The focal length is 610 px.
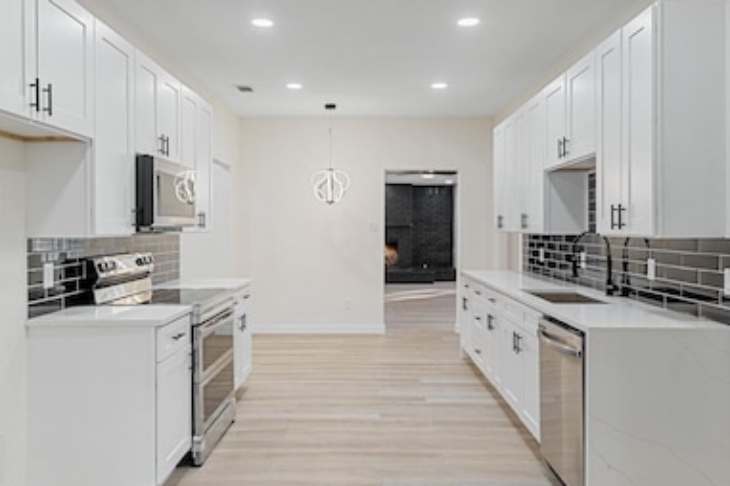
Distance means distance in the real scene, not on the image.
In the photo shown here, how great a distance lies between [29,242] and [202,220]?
69.7 inches

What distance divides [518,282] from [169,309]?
288 cm

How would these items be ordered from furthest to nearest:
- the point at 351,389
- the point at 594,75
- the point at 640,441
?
the point at 351,389
the point at 594,75
the point at 640,441

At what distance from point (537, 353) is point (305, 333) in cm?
451

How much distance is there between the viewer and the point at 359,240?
7.66m

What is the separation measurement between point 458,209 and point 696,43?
16.4 feet

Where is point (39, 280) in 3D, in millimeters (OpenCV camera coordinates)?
(-1609, 184, 3015)

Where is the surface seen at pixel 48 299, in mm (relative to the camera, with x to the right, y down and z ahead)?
(-1611, 287, 3111)

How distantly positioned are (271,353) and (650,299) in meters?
4.02

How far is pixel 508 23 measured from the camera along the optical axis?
4.12 metres

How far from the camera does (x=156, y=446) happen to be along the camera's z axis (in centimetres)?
290

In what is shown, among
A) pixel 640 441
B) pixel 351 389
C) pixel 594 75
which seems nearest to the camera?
pixel 640 441

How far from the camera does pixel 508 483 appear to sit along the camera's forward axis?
10.6 feet

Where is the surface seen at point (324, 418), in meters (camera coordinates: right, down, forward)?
(-0.28, 1.22, 4.28)

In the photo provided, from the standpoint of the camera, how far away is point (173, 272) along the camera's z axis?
204 inches

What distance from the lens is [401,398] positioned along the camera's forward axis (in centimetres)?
476

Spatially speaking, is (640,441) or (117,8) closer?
(640,441)

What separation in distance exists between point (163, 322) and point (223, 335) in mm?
1033

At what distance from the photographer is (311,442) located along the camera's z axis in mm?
3805

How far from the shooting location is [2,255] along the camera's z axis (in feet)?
8.81

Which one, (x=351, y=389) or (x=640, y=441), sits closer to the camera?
(x=640, y=441)

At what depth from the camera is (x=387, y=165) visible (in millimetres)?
7641

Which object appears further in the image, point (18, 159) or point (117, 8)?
point (117, 8)
